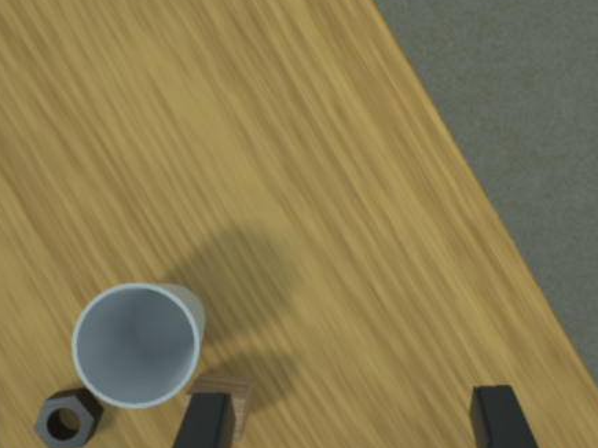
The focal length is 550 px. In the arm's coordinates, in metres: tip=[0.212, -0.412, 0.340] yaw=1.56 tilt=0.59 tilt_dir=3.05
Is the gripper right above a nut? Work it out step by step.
Nut: at (55, 426)
Spot straight below the gripper: (331, 270)
Offset right in the image ≈ -0.211 m
Offset up in the image ≈ -0.108 m
Image right, in the arm's axes = (cos(yaw), sin(yaw)) = (cos(1.56), sin(1.56)) = (0.011, 1.000)
Image up, in the arm's axes = (-sin(yaw), cos(yaw)) = (-1.000, 0.011)
Move = offset right · image right + offset up · image up = -0.211 · (0.011, 1.000) + (-0.108) · (-1.000, 0.011) = (0.106, -0.212) m
New position = tip + move = (0.212, -0.412) + (0.106, -0.212) = (0.318, -0.624) m
Length of the move = √(0.106² + (-0.212)²) = 0.237 m
Lined up (within 0.02 m)? 0.237 ≥ 0.02, so no
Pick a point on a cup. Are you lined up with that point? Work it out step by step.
Cup: at (138, 342)
Spot straight below the gripper: (331, 270)
Offset right in the image ≈ -0.148 m
Offset up in the image ≈ -0.049 m
Image right, in the arm's axes = (cos(yaw), sin(yaw)) = (cos(1.56), sin(1.56)) = (0.011, 1.000)
Image up, in the arm's axes = (-sin(yaw), cos(yaw)) = (-1.000, 0.011)
Move = offset right · image right + offset up · image up = -0.148 · (0.011, 1.000) + (-0.049) · (-1.000, 0.011) = (0.047, -0.149) m
New position = tip + move = (0.212, -0.412) + (0.047, -0.149) = (0.259, -0.561) m
Length of the move = √(0.047² + (-0.149)²) = 0.156 m
Lined up (within 0.02 m)? 0.156 ≥ 0.02, so no
